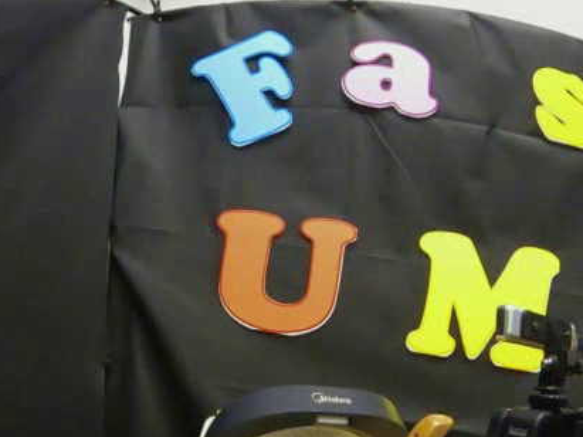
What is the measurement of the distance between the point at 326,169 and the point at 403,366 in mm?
485

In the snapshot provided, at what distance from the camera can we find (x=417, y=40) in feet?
3.19

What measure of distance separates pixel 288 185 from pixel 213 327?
1.280ft

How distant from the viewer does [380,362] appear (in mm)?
893

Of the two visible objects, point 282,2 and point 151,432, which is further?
point 282,2

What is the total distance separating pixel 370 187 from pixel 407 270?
0.668ft

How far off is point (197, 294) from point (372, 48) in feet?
2.53

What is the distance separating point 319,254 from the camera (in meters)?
0.96

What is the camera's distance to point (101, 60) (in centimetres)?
99.7

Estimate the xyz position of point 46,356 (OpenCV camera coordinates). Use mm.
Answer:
(-514, 324, 809)

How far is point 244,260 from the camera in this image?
97.6 cm

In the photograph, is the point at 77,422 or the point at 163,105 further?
the point at 163,105

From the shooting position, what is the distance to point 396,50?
0.98 metres

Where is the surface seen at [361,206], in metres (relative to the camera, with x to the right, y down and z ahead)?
(0.149, -0.034, 0.964)

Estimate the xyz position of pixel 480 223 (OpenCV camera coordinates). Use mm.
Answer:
(403, -14, 909)

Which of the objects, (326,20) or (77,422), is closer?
(77,422)

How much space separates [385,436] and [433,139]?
746 mm

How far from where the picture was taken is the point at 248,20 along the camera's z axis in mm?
1060

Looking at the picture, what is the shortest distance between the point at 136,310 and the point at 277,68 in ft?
2.40

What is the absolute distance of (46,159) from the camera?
2.784 ft

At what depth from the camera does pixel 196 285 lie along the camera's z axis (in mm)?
977
